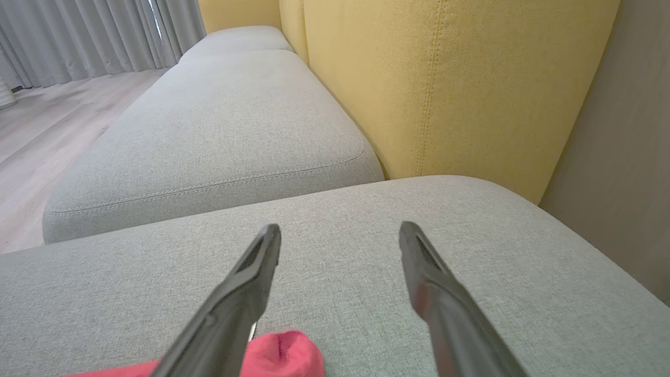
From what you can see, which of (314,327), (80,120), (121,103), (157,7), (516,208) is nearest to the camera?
(314,327)

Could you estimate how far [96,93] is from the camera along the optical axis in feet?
7.720

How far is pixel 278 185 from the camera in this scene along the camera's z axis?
0.459 m

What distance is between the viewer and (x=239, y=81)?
80.4 cm

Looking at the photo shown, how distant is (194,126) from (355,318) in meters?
0.492

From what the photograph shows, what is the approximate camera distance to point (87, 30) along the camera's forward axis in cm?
275.2

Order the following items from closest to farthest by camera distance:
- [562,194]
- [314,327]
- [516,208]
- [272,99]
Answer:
1. [314,327]
2. [516,208]
3. [562,194]
4. [272,99]

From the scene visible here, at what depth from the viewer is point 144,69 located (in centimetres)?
300.8

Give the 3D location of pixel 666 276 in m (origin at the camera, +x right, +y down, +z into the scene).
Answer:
(0.473, 0.124, 0.387)

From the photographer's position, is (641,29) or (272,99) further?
(272,99)

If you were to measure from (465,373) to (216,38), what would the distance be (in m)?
2.150

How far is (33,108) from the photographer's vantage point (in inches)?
85.52

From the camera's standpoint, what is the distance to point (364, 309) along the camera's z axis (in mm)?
199

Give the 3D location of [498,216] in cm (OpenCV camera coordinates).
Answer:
(16.8, 2.9, 29.8)

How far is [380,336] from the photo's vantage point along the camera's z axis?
0.182 metres

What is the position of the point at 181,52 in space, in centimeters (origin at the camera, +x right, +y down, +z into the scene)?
(-154.2, -136.2, 302.6)

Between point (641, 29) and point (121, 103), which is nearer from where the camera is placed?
point (641, 29)

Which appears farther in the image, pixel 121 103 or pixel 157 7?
pixel 157 7

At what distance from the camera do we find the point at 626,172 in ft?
1.407

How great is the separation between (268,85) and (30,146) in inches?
65.19

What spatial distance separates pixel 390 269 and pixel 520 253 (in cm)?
11.6

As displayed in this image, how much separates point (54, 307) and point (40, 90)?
3647 millimetres

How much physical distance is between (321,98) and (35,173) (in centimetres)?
141.3
